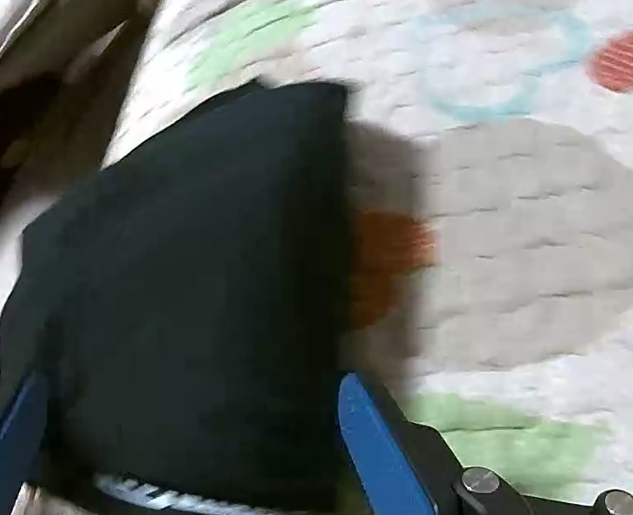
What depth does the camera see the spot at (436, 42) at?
26.6 cm
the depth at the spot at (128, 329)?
18.3 cm
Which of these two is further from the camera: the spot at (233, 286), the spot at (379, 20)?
The spot at (379, 20)
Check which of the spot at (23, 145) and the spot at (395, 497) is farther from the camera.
The spot at (23, 145)
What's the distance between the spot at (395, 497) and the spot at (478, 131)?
18.3 cm
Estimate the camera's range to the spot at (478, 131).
22.9 cm
